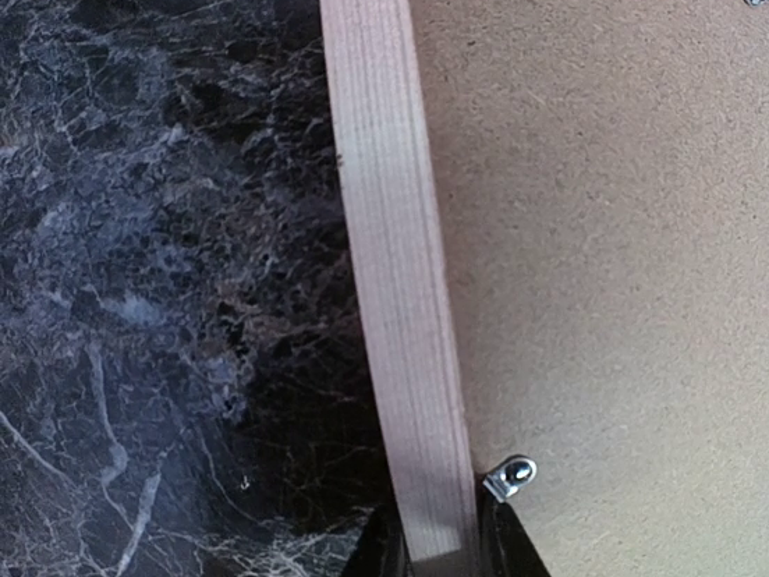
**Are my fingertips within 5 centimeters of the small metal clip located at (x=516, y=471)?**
Yes

